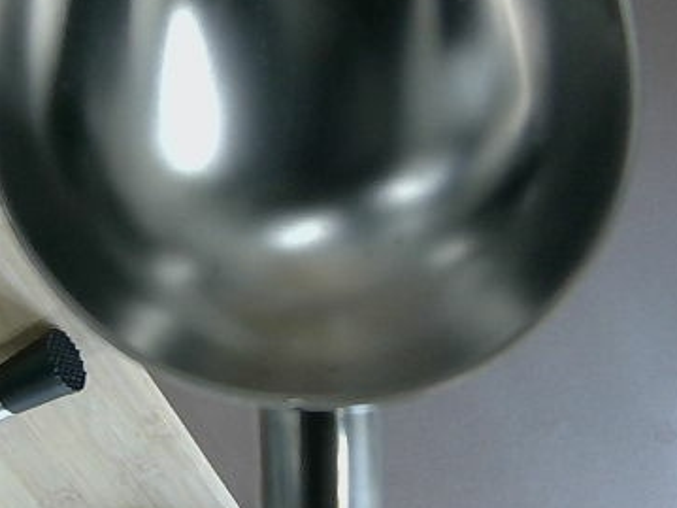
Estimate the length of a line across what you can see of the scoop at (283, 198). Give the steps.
Physical size: about 8.1 cm
Opposite edges: (2, 198), (611, 198)
Size in the image = 611 - 2 = 609 px
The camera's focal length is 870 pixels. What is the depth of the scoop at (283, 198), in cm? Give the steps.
Distance = focal length * physical size / size in the image = 870 * 8.1 / 609 = 11.6 cm
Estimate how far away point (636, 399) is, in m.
0.47
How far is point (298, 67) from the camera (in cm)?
10.9
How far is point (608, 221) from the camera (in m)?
0.12
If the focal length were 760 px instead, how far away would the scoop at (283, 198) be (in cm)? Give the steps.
Distance = focal length * physical size / size in the image = 760 * 8.1 / 609 = 10.1 cm
